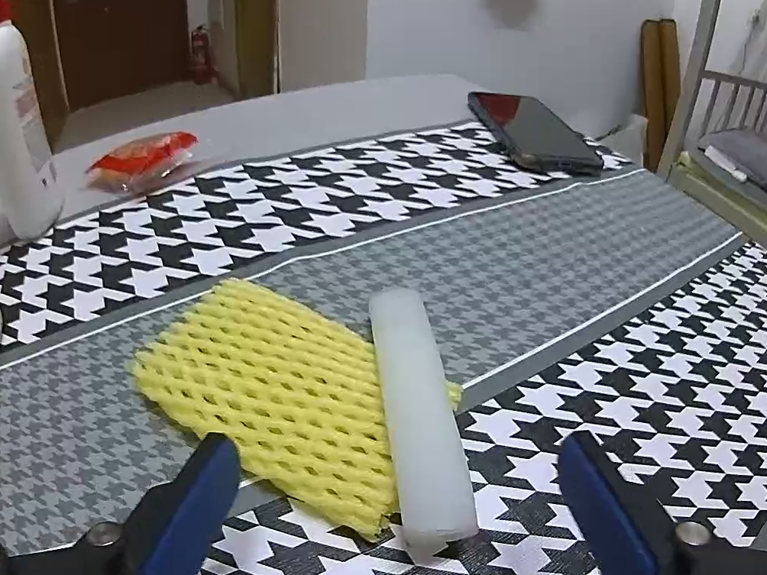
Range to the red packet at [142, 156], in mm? 278 millimeters
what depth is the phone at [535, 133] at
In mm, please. 364 millimeters
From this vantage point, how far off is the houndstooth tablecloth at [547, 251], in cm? 25 centimeters
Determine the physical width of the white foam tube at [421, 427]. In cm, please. 2 centimeters
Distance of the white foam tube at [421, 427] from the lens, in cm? 14 centimeters
